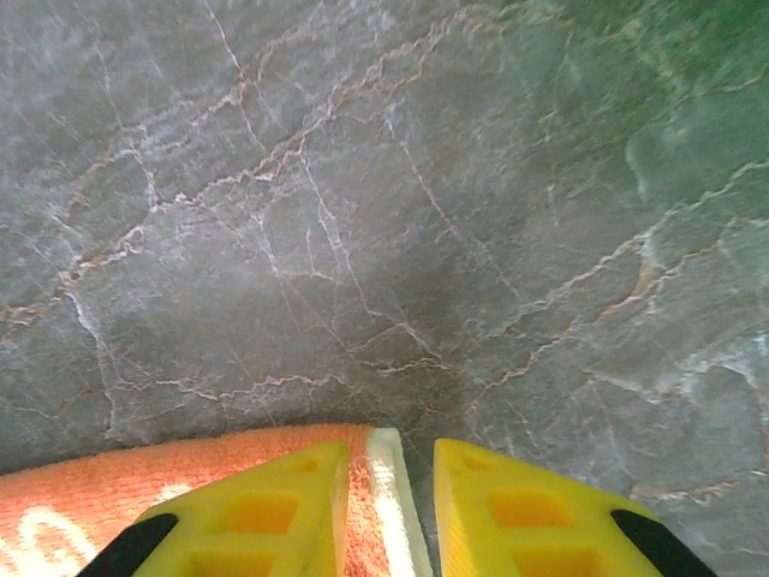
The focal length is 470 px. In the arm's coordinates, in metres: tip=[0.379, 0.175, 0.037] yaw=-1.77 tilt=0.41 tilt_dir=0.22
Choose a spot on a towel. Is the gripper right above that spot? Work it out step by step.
Towel: pixel (65, 510)
Going straight down, the gripper lands at: (404, 426)
Gap right in the image ≈ -0.084 m
Gap up in the image ≈ -0.023 m
Image right, in the arm's axes = (cos(yaw), sin(yaw)) = (cos(-1.77), sin(-1.77)) = (-0.198, -0.980)
Image up, in the arm's axes = (-sin(yaw), cos(yaw)) = (0.980, -0.198)
Move = gap right * image right + gap up * image up = -0.084 * (-0.198, -0.980) + (-0.023) * (0.980, -0.198) = (-0.006, 0.087) m
New position = tip + move = (0.379, 0.175) + (-0.006, 0.087) = (0.373, 0.262) m
Distance to move = sqrt((-0.006)^2 + 0.087^2) = 0.087 m
Lined up (within 0.02 m)? 0.087 >= 0.02, so no
